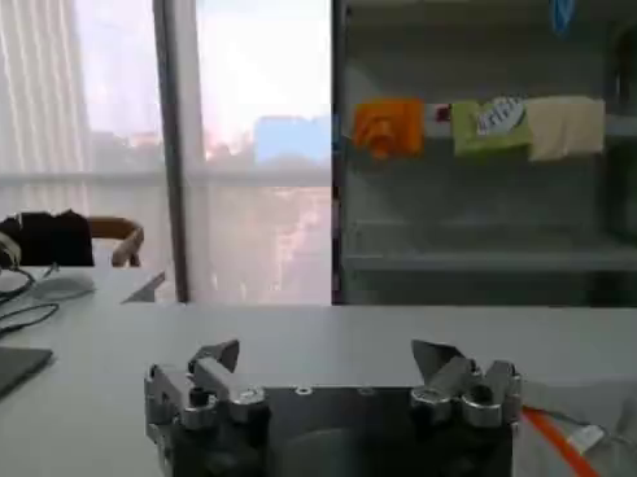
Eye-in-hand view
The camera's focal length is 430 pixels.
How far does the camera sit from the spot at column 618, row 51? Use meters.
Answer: Roughly 1.439 m
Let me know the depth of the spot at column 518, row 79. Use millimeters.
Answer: Roughly 1495 mm
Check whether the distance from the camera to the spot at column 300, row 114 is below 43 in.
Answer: No
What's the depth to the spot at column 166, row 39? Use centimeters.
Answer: Roughly 172.3 cm
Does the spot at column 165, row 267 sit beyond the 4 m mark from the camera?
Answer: No
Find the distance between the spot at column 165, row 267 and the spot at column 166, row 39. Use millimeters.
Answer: Roughly 975 mm
